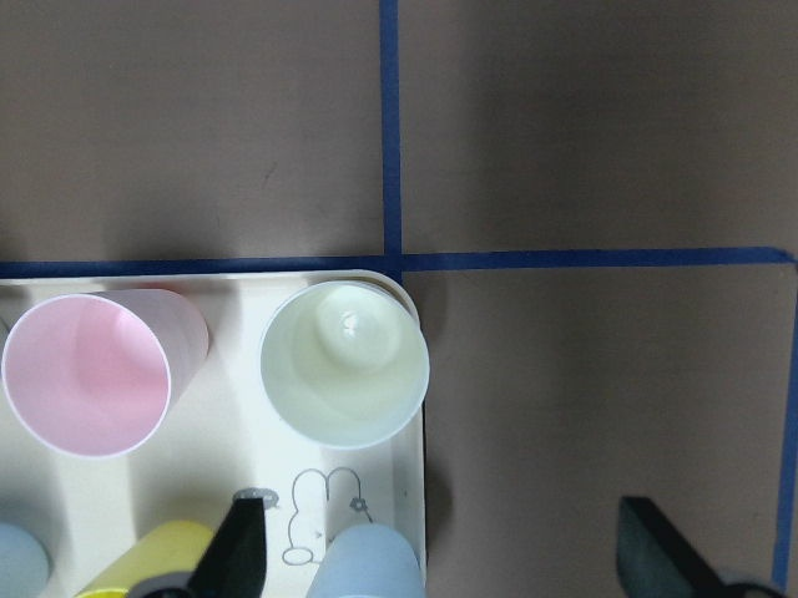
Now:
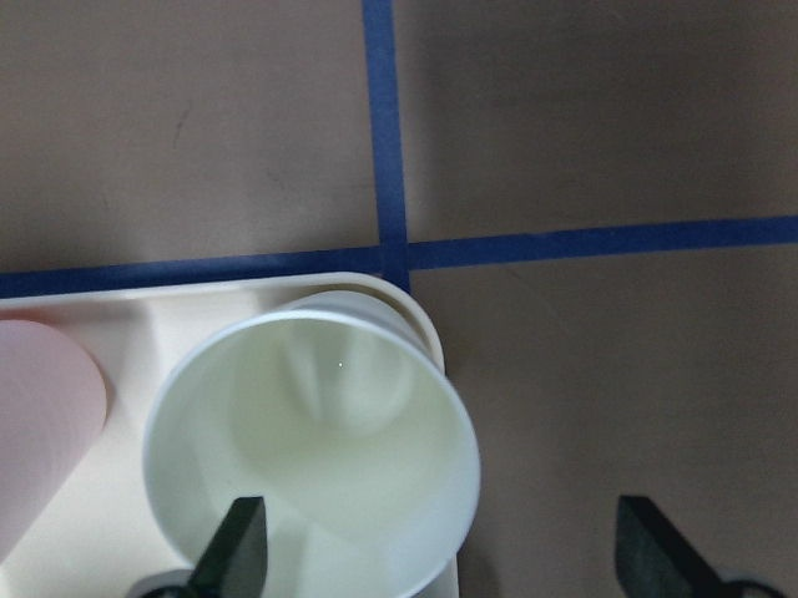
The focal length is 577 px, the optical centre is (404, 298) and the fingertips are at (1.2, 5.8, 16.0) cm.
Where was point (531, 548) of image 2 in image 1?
[473, 459]
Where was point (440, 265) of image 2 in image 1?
[421, 269]
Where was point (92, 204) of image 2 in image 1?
[209, 221]
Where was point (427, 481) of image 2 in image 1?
[401, 392]
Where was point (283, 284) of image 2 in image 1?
[325, 275]
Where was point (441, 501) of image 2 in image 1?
[407, 399]
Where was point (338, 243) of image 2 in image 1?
[358, 252]
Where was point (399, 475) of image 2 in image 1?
[390, 390]
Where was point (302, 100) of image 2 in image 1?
[342, 165]
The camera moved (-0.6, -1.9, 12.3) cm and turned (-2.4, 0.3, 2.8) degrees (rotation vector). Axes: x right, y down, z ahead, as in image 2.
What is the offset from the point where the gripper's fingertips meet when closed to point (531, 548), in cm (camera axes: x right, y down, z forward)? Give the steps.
Match in image 1: (473, 459)
Lens distortion: small
Without the rotation = (473, 459) rotated by (2.4, -0.3, -2.8) degrees = (476, 430)
Disparity in y = 430 - 548 = -118 px
Pixels from centre = 430 - 298 = 132 px
Depth = (focal length * move down - pixels from centre * move ahead) / disparity = (577 * (-1.9) - 132 * 12.3) / (-118) = (-1096.3 - 1623.6) / (-118) = -2719.9 / (-118) = 23.1 cm
Right of the camera = (x - centre x) * depth / focal length = (531 - 404) * 23.1 / 577 = 5.1 cm
Down from the camera = (y - centre y) * depth / focal length = (548 - 298) * 23.1 / 577 = 10.0 cm
From the fingertips = (right, down, depth) - fingertips = (5.1, 10.0, 23.1) - (1.2, 5.8, 16.0) = (3.9, 4.2, 7.1) cm
Would closing now pinch that exact spot? no
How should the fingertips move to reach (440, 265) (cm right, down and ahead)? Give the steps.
Match in image 1: (421, 269)
Lens distortion: small
Without the rotation = (421, 269) rotated by (2.4, -0.3, -2.8) degrees = (416, 244)
Disparity in x = 416 - 440 = -24 px
Pixels from centre = 416 - 404 = 12 px
Depth = (focal length * move right - pixels from centre * move ahead) / disparity = (577 * (-0.6) - 12 * 12.3) / (-24) = (-346.2 - 147.6) / (-24) = -493.8 / (-24) = 20.6 cm
Right of the camera = (x - centre x) * depth / focal length = (440 - 404) * 20.6 / 577 = 1.3 cm
Down from the camera = (y - centre y) * depth / focal length = (265 - 298) * 20.6 / 577 = -1.2 cm
From the fingertips = (right, down, depth) - fingertips = (1.3, -1.2, 20.6) - (1.2, 5.8, 16.0) = (0.1, -7.0, 4.6) cm
Would closing now pinch that exact spot? no
